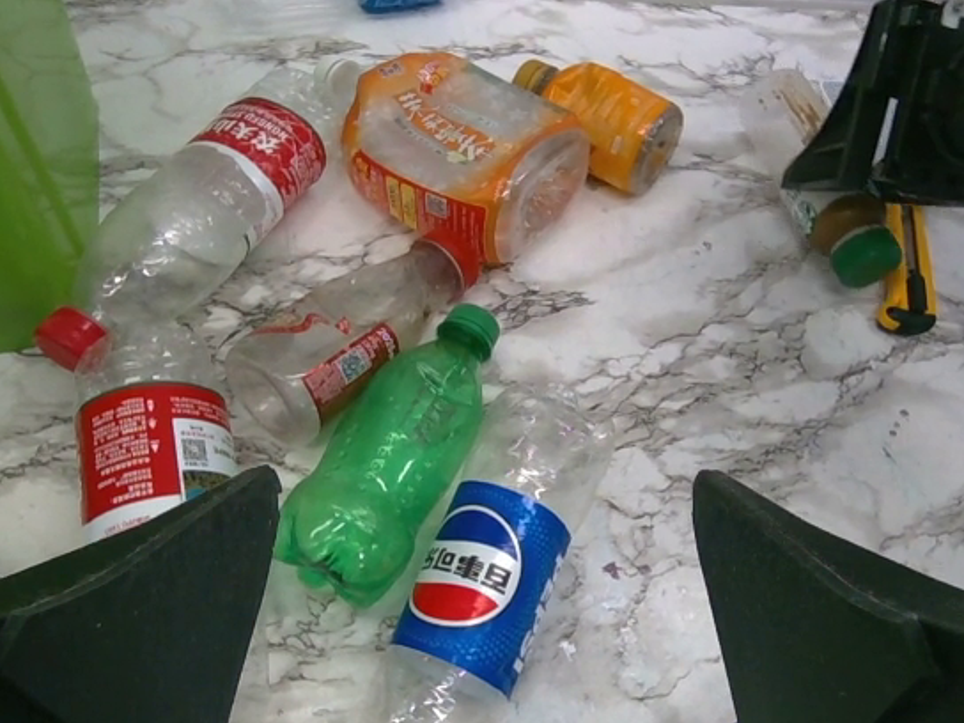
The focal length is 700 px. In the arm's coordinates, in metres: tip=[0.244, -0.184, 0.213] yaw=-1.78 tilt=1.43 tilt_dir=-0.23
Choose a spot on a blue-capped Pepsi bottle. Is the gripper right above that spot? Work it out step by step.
Blue-capped Pepsi bottle: pixel (536, 468)
Going straight down, the gripper lands at: (434, 637)
Error right in the image ~ 0.041 m
Error up in the image ~ 0.074 m
Image right, in the arm's axes = (cos(yaw), sin(yaw)) = (cos(-1.78), sin(-1.78)) = (-0.208, -0.978)
Image up, in the arm's axes = (-sin(yaw), cos(yaw)) = (0.978, -0.208)
Move = error right * image right + error up * image up = 0.041 * (-0.208, -0.978) + 0.074 * (0.978, -0.208) = (0.064, -0.055) m
Goal = tip + move = (0.244, -0.184) + (0.064, -0.055) = (0.308, -0.239) m
Distance to move = sqrt(0.064**2 + (-0.055)**2) = 0.084 m
Lined up (within 0.02 m)? 0.084 >= 0.02, so no
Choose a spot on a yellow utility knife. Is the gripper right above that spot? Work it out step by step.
Yellow utility knife: pixel (906, 314)
Going straight down, the gripper lands at: (434, 637)
Error right in the image ~ 0.298 m
Error up in the image ~ 0.224 m
Image right, in the arm's axes = (cos(yaw), sin(yaw)) = (cos(-1.78), sin(-1.78)) = (-0.208, -0.978)
Image up, in the arm's axes = (-sin(yaw), cos(yaw)) = (0.978, -0.208)
Move = error right * image right + error up * image up = 0.298 * (-0.208, -0.978) + 0.224 * (0.978, -0.208) = (0.157, -0.338) m
Goal = tip + move = (0.244, -0.184) + (0.157, -0.338) = (0.401, -0.522) m
Distance to move = sqrt(0.157**2 + (-0.338)**2) = 0.373 m
Lined up (within 0.02 m)? 0.373 >= 0.02, so no
